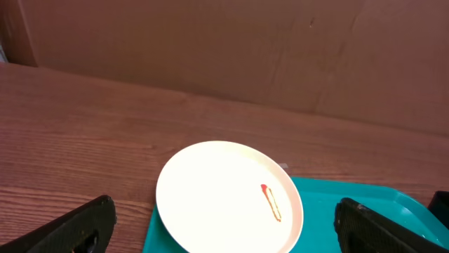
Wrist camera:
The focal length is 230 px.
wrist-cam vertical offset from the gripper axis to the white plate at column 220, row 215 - Down 149 mm.
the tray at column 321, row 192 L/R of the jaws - Right.
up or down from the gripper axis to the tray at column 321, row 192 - Down.
